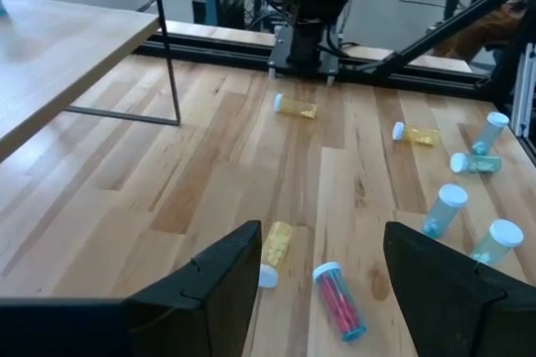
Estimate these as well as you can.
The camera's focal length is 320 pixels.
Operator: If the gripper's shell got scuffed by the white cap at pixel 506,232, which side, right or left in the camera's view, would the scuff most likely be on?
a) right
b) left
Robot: a)
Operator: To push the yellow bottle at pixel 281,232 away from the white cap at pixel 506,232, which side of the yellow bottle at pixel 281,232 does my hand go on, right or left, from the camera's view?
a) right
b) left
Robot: a)
